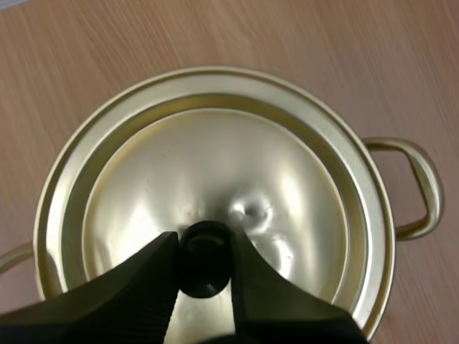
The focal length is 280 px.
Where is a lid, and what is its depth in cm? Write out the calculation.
Pixel: (230, 146)
Edges: (51, 172), (390, 212)
Apparent size = sqrt((390 - 51)^2 + (212 - 172)^2) = 341 px
Physical size: about 17.2 cm
Distance from the camera = focal length * physical size / apparent size = 280 * 17.2 / 341 = 14.1 cm
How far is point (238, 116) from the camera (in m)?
0.153
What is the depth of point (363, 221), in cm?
14.3
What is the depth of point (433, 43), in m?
0.221
